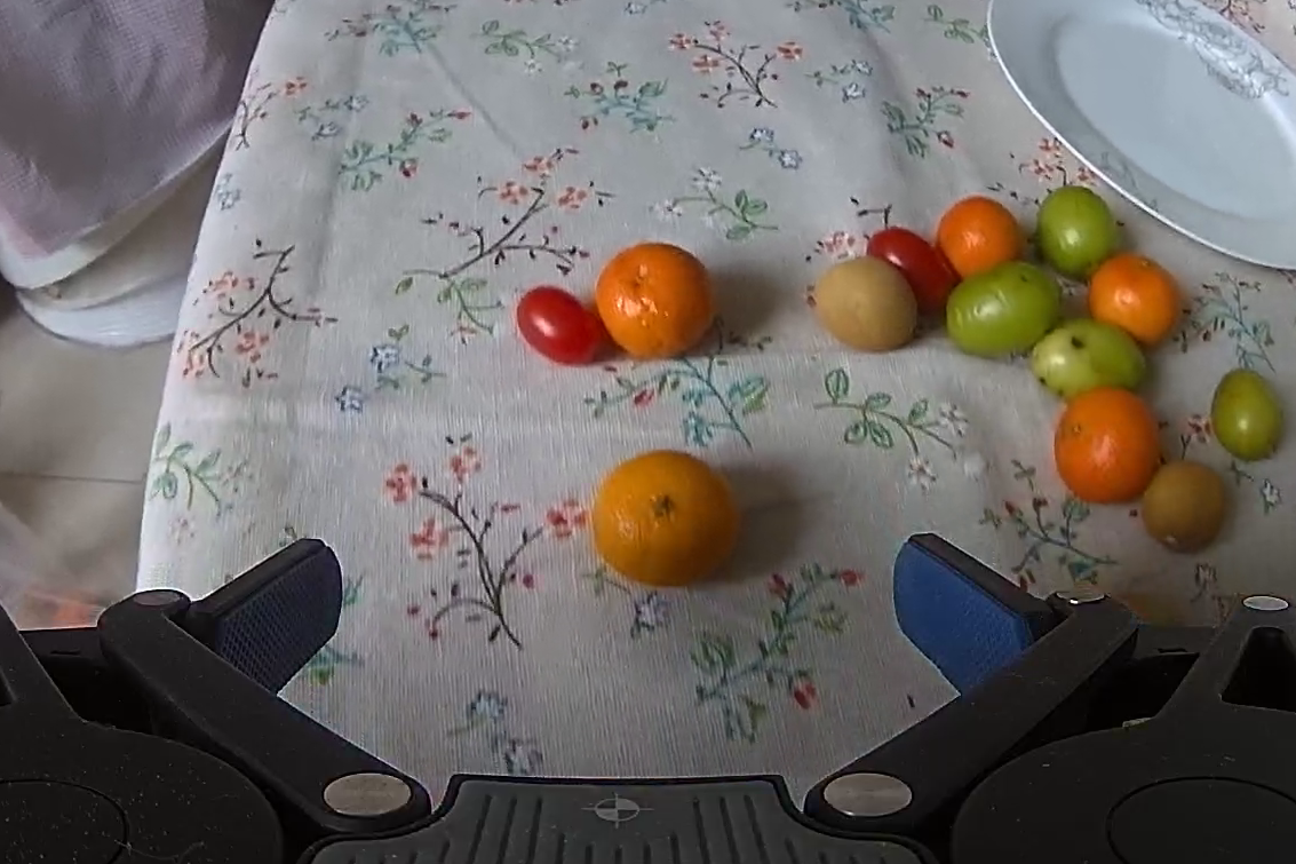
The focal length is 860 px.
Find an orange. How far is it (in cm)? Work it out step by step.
Pixel: (665, 517)
Edge pixels: (590, 518), (740, 518)
Size in pixels = 740 − 590 = 150 px
Actual size ≈ 3.6 cm
Distance = focal length × actual size ÷ size in pixels = 860 × 3.6 ÷ 150 = 20.6 cm
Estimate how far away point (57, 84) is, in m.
0.459
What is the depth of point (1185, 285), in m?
0.266
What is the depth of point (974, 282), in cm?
24.0
